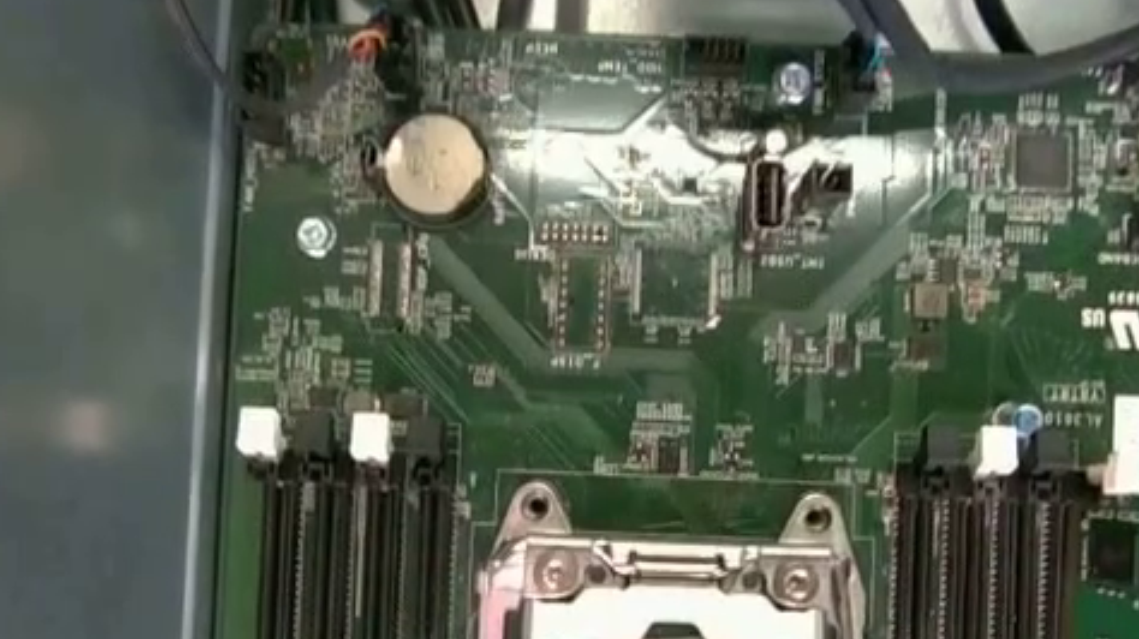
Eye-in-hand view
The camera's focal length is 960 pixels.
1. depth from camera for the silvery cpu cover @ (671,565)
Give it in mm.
184 millimetres
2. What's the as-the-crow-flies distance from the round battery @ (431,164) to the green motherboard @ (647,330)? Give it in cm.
5.3 centimetres
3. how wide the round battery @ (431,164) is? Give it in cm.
2.1 centimetres
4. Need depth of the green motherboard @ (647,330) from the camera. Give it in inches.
7.5 inches
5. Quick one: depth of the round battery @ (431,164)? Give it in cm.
18.5 centimetres
